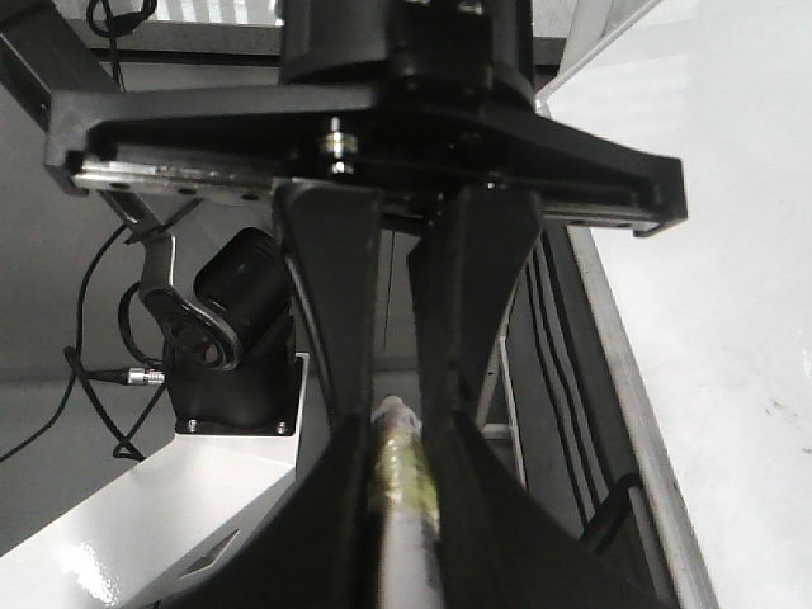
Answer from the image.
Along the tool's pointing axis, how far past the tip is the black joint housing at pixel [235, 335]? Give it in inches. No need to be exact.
I'd say 10in.
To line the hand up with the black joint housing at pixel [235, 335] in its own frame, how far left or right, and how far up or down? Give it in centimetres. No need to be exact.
Move 11cm to the left and 9cm down.
